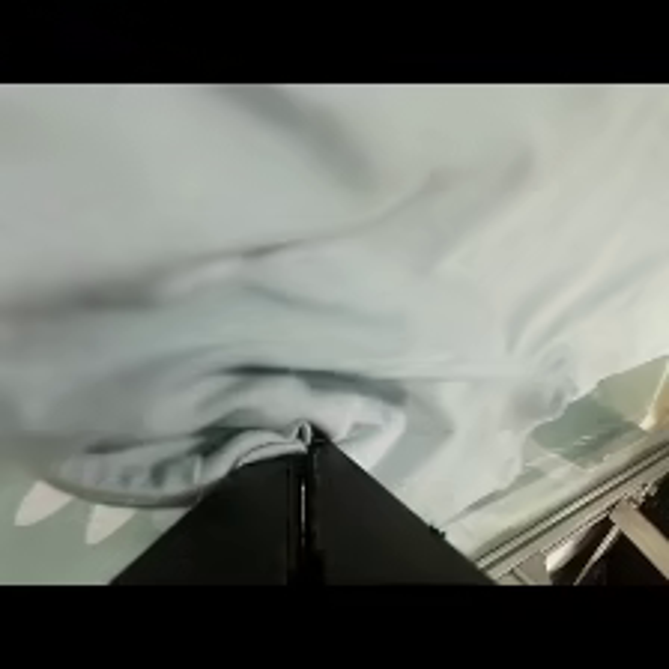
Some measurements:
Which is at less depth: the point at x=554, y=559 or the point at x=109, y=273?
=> The point at x=109, y=273
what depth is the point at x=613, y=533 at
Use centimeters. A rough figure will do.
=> 57 centimetres
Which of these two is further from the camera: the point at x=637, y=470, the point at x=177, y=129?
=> The point at x=637, y=470
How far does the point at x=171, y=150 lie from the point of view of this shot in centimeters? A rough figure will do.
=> 12 centimetres
